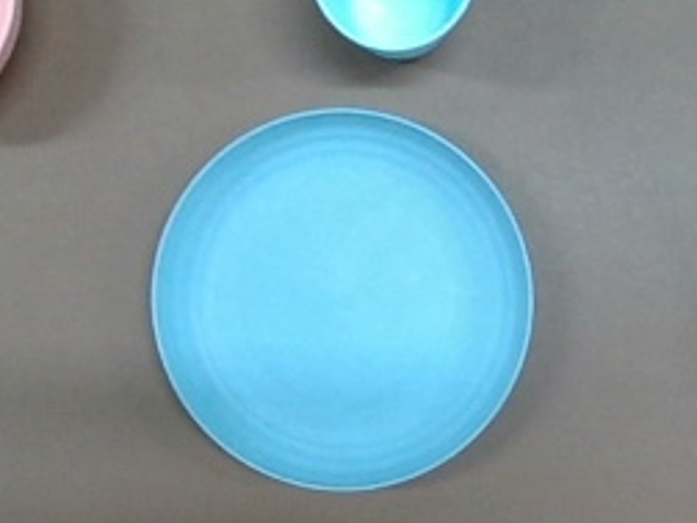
The depth of the blue plate near x=341, y=297 is 23 in.
In reality, the blue plate near x=341, y=297 is 8 in wide.
